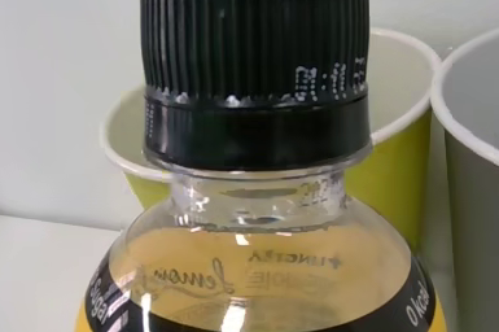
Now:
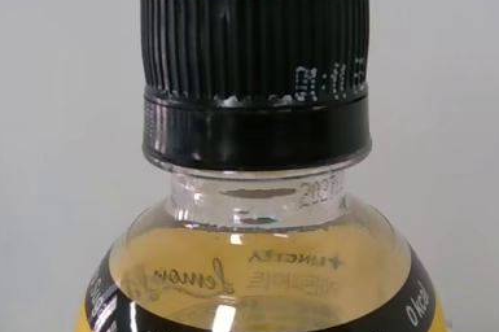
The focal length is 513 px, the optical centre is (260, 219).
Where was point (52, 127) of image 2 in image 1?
out of view
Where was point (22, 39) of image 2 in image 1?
out of view
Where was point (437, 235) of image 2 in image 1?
out of view
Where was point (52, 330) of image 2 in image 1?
out of view
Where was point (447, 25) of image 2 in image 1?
out of view
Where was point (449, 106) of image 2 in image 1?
out of view
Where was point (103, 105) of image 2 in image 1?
out of view
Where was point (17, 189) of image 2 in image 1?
out of view
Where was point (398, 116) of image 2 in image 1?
out of view
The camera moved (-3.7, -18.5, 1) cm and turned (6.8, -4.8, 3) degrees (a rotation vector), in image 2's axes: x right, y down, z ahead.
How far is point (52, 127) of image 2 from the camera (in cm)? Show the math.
Same point in image 1: out of view, so can't triangulate
Depth by eye ≈ 41.5 cm
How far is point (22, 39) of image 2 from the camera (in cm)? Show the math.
Same point in image 1: out of view, so can't triangulate
Depth by eye ≈ 37.8 cm
